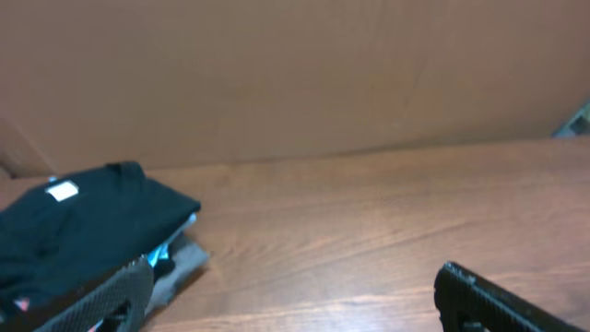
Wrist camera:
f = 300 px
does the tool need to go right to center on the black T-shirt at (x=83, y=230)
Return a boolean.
false
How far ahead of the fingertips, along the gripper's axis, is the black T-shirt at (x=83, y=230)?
I'd say 241 mm.
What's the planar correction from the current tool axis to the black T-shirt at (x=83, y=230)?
Move the gripper 278 mm left and 173 mm down.
